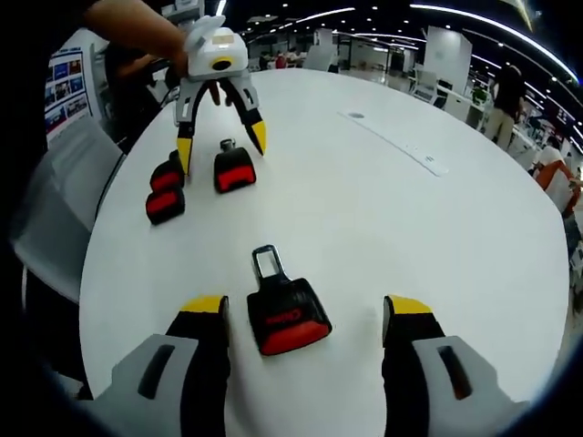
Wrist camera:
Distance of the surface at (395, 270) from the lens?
approx. 151 mm
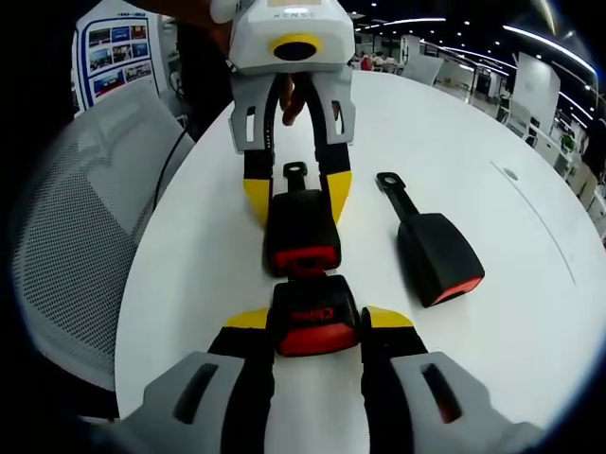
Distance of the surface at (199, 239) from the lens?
approx. 174 mm
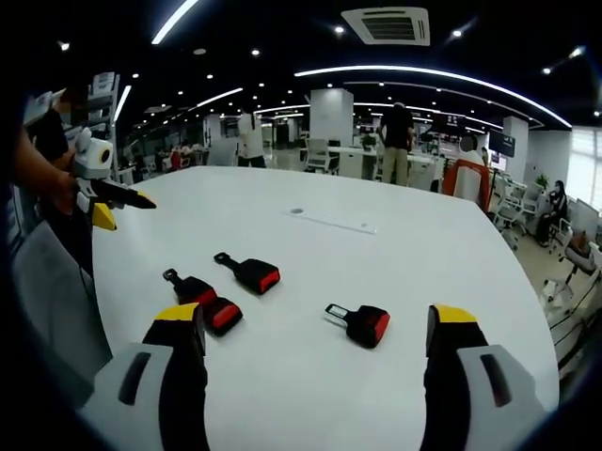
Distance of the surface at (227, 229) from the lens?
approx. 521 mm
